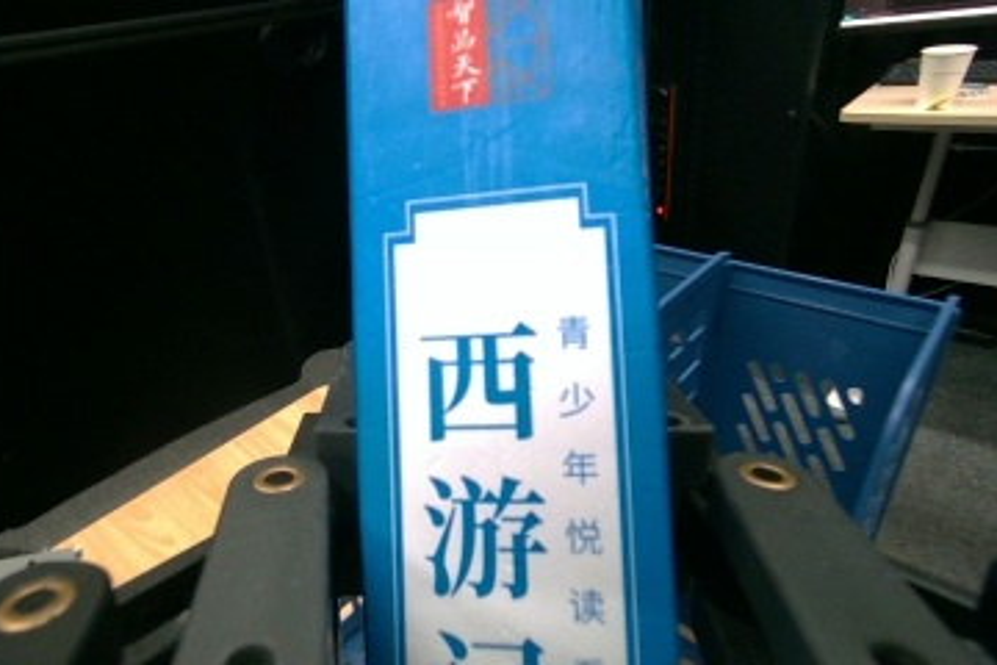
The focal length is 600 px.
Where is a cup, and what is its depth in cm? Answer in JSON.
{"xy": [948, 67], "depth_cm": 107.9}
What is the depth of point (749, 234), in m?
1.658
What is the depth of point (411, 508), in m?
0.070
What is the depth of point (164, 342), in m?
1.364
